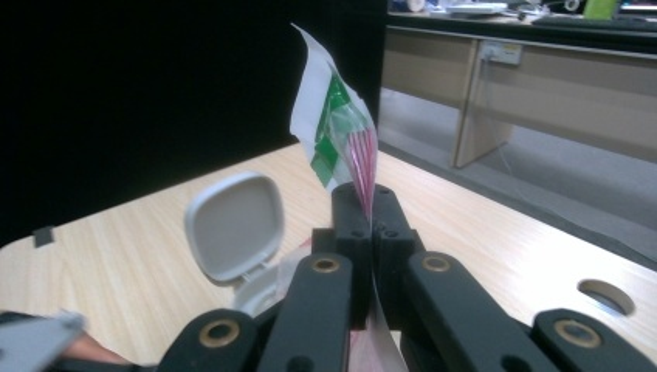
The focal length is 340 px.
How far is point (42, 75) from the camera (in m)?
0.666
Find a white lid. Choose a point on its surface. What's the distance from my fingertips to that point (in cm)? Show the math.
Where the fingertips would meet: pixel (354, 205), depth ≈ 11.2 cm
White lid: pixel (233, 216), depth ≈ 24.2 cm
Ahead = object depth - fingertip depth = 24.2 - 11.2 = 13.0 cm
Right of the fingertips ≈ -7.7 cm
Down from the fingertips ≈ 1.5 cm
Straight-line distance = √(ahead² + right² + down²) = √(13.0² + (-7.7)² + 1.5²) = 15.2 cm
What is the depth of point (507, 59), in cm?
153.4
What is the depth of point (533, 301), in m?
0.359
